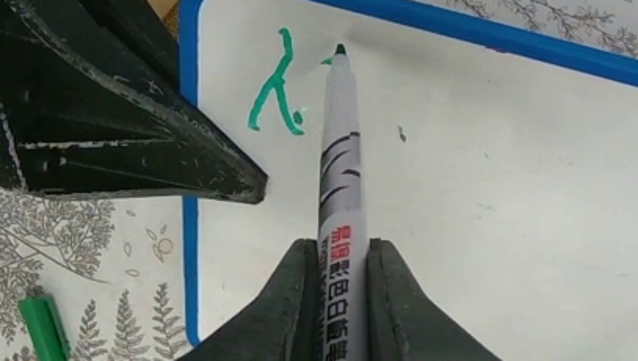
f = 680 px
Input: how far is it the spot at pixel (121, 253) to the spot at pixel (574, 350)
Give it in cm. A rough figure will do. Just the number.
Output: 22
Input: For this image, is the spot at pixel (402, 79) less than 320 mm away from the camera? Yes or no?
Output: yes
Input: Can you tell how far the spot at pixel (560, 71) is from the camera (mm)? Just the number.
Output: 179
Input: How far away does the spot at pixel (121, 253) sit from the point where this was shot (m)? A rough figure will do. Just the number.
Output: 0.35
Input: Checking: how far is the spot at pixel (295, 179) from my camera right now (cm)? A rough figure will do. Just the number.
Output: 23
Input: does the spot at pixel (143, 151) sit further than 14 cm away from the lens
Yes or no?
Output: yes
